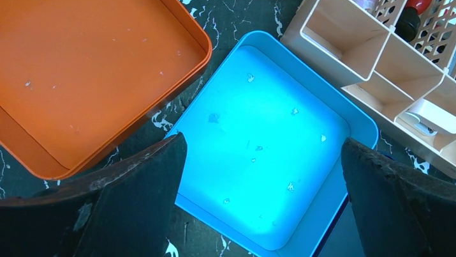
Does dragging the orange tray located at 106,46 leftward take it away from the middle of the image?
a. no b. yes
b.
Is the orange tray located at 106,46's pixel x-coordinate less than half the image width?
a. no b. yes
b.
